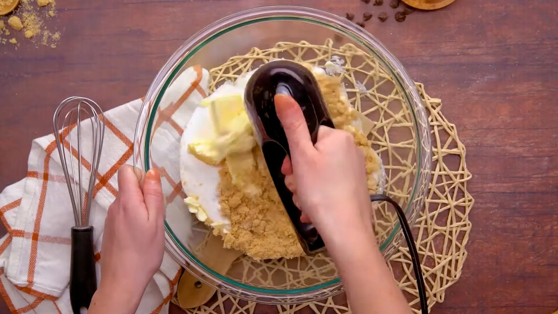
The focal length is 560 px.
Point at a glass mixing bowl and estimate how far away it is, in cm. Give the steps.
Position in the image: (363, 93)
Opposite edges: (189, 270), (365, 33)
Apparent size = sqrt((365 - 189)^2 + (270 - 33)^2) = 295 px
Real size: about 31.5 cm
Distance = focal length * real size / apparent size = 560 * 31.5 / 295 = 59.8 cm
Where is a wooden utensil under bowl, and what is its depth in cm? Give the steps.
Position in the image: (197, 286)
Opposite edges: (181, 307), (223, 241)
Apparent size = sqrt((223 - 181)^2 + (307 - 241)^2) = 78 px
Real size: about 8.2 cm
Distance = focal length * real size / apparent size = 560 * 8.2 / 78 = 58.9 cm
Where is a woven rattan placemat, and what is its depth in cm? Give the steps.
Position in the image: (431, 221)
Opposite edges: (281, 43), (446, 286)
Apparent size = sqrt((446 - 281)^2 + (286 - 43)^2) = 294 px
Real size: about 31.6 cm
Distance = focal length * real size / apparent size = 560 * 31.6 / 294 = 60.2 cm
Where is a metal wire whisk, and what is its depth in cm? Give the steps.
Position in the image: (66, 154)
Opposite edges: (78, 97), (81, 224)
Apparent size = sqrt((81 - 78)^2 + (224 - 97)^2) = 127 px
Real size: about 13.7 cm
Distance = focal length * real size / apparent size = 560 * 13.7 / 127 = 60.4 cm
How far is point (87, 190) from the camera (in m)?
0.60
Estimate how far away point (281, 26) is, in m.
0.60
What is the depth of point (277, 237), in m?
0.58
